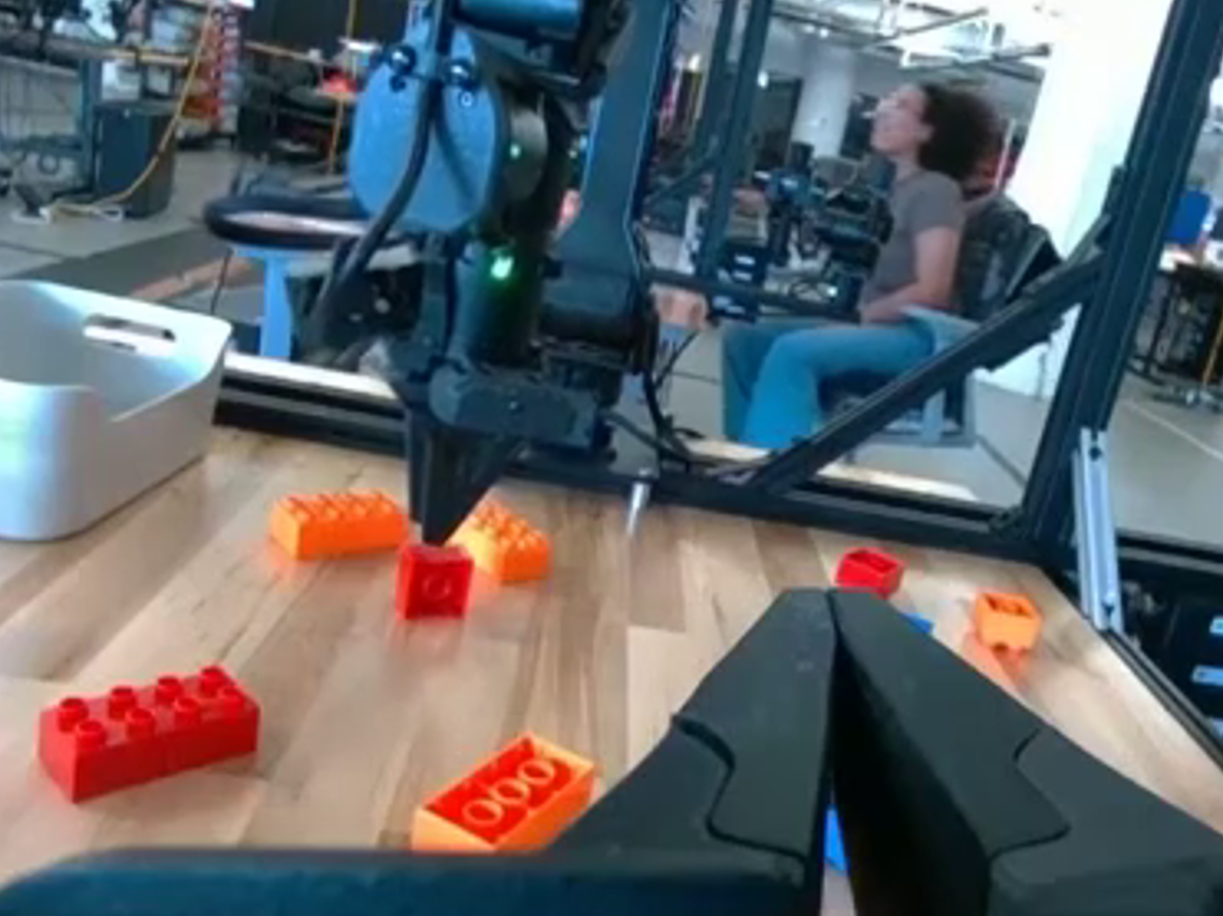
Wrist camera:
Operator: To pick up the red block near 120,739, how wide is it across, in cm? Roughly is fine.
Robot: Something like 3 centimetres.
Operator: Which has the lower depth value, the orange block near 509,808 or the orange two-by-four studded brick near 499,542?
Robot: The orange block, it seems.
